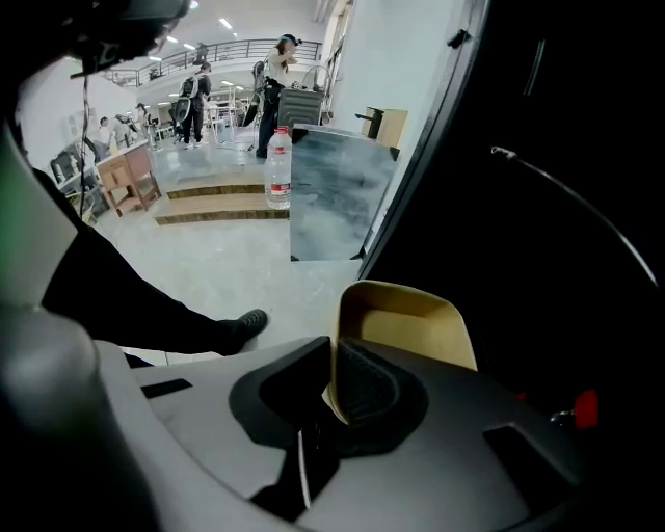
The picture puts the yellow container located at 411,324 at a depth of 6.6 inches.
From the viewpoint of this photo, pixel 205,179 is 54.8 inches away.
The z-distance from the camera to pixel 270,247 is 46.8 inches.
Measured from the camera, pixel 375,159 is 26.6 inches away.
Looking through the camera, pixel 254,140 is about 94.0 inches away.
The distance between the lens and pixel 307,205 is 32.1 inches.
Of pixel 218,161 and pixel 210,212, the one with the larger depth is pixel 218,161.
